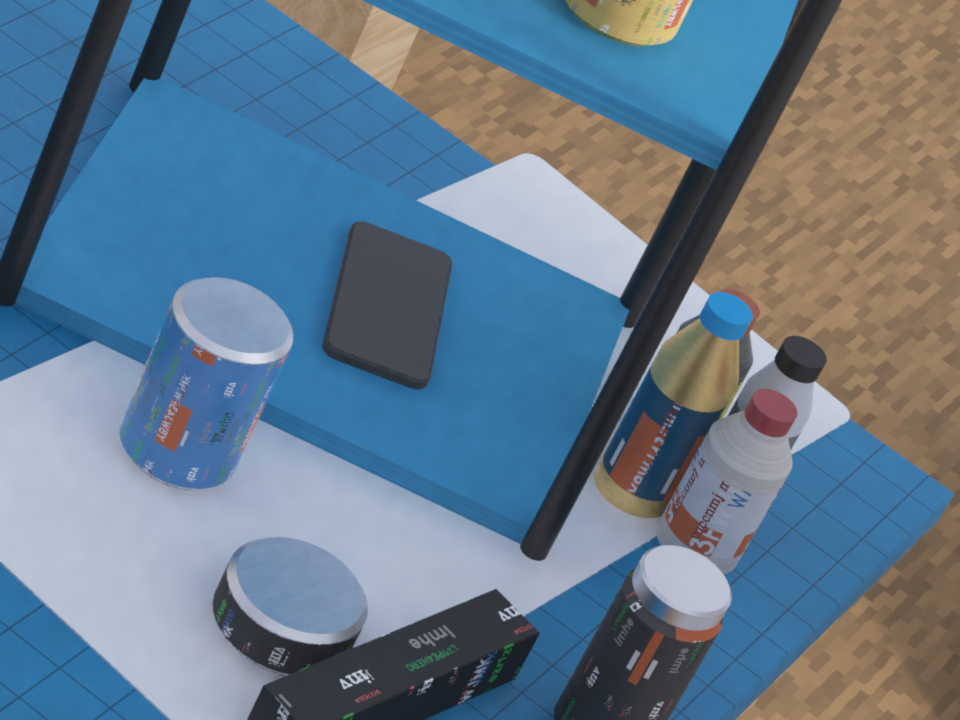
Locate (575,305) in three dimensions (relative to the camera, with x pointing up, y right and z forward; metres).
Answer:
(0.036, 0.064, 2.396)

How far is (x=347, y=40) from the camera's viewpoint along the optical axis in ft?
11.554

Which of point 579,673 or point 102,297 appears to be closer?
point 579,673

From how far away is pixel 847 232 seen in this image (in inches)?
159.37

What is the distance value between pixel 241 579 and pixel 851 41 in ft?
8.143

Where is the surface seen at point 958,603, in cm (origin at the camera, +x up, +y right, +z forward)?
(-24.4, 47.9, 359.4)

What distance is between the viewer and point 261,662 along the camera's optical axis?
6.648ft

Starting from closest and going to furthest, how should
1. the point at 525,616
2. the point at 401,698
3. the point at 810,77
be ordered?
the point at 401,698 < the point at 525,616 < the point at 810,77

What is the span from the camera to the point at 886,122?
14.003 ft

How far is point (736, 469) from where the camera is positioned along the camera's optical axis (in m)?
2.201

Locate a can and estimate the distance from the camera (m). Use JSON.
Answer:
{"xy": [205, 383], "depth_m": 2.071}

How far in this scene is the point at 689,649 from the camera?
6.625ft

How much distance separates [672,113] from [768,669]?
1.240 ft

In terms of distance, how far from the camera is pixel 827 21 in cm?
196.0

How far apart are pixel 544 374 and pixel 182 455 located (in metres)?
0.312

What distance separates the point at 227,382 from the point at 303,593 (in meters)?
0.131

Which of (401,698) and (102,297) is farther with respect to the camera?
(102,297)

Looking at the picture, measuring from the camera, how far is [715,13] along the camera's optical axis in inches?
84.17
